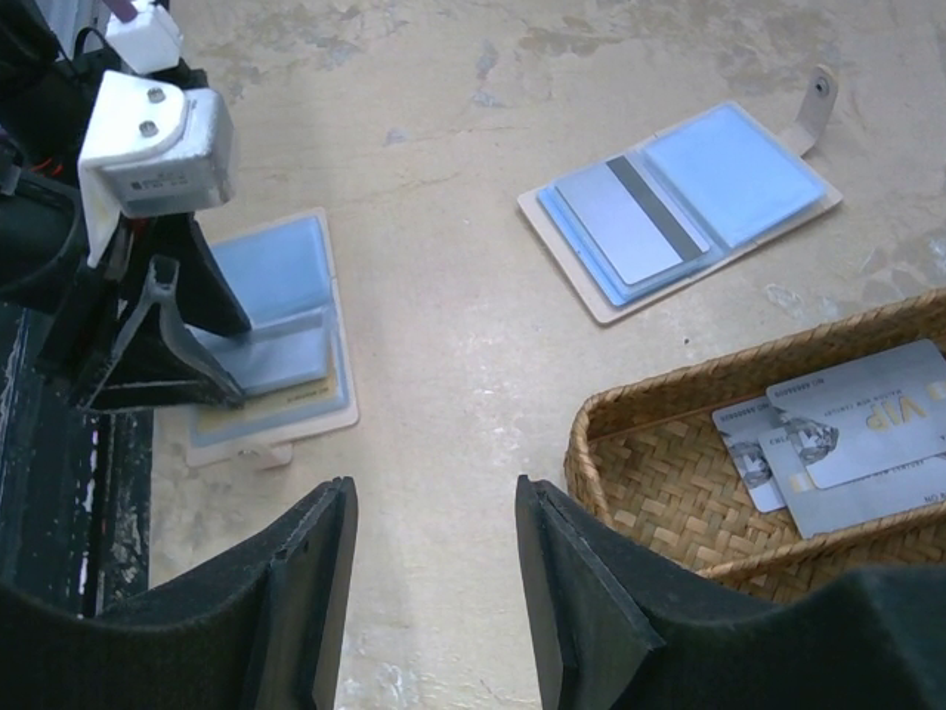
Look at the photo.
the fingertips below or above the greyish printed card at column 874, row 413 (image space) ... below
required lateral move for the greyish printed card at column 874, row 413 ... right
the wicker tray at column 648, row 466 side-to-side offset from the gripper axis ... right: 106 mm
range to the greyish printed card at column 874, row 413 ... 305 mm
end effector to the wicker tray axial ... 118 mm
